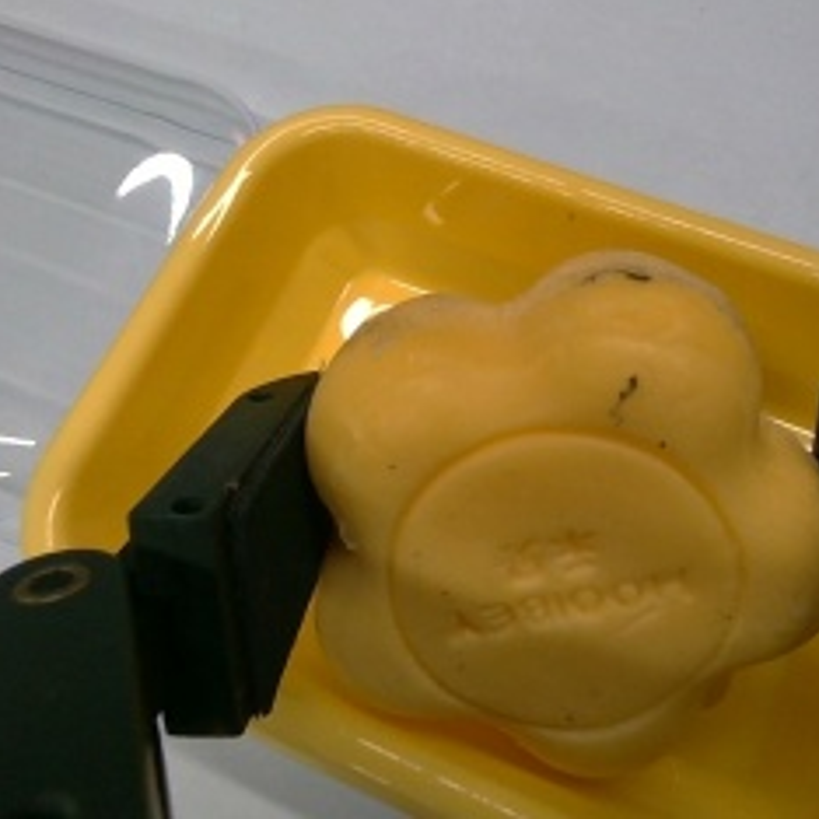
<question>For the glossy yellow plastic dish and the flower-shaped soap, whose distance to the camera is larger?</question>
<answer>It would be the glossy yellow plastic dish.</answer>
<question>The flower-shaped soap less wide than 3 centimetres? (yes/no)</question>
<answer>no</answer>
